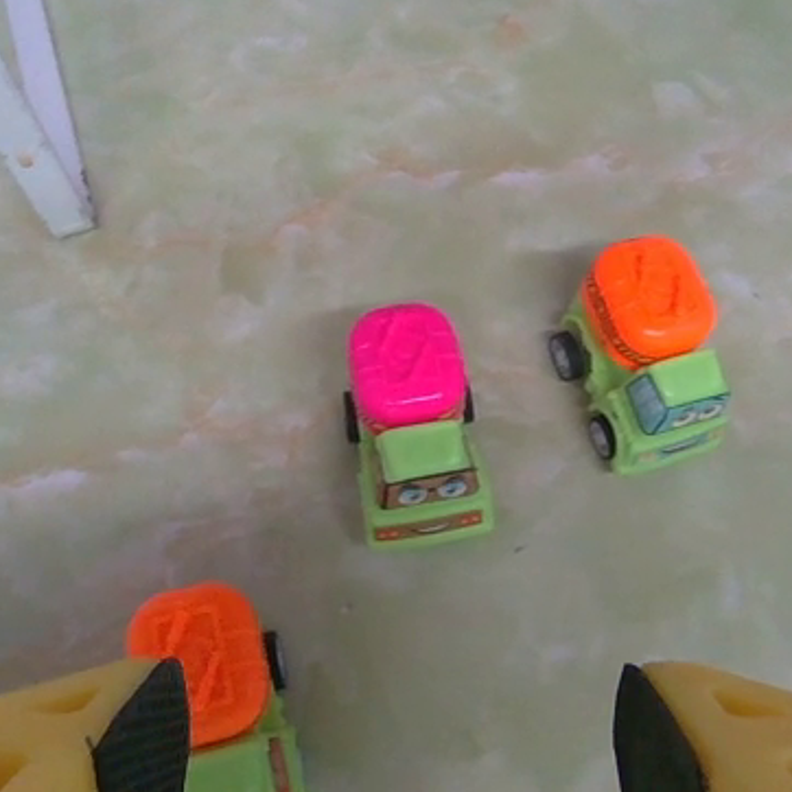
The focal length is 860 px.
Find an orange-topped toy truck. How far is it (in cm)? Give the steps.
Position in the image: (639, 322)
Opposite edges: (605, 249), (675, 461)
Apparent size = √((675 − 605)² + (461 − 249)²) = 223 px
Actual size ≈ 5.4 cm
Depth = focal length × actual size / apparent size = 860 × 5.4 / 223 = 20.8 cm
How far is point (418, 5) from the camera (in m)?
0.278
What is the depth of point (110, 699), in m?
0.079
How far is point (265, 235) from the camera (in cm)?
24.2
